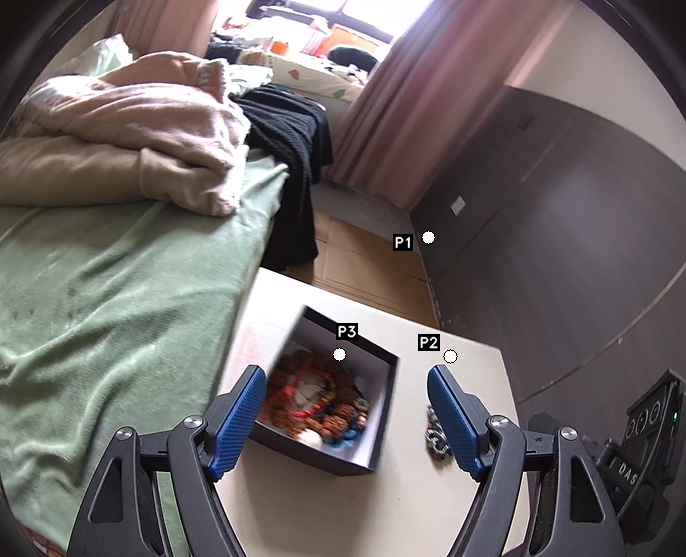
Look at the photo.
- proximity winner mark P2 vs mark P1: mark P2
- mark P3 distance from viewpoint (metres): 0.252
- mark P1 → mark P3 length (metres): 1.333
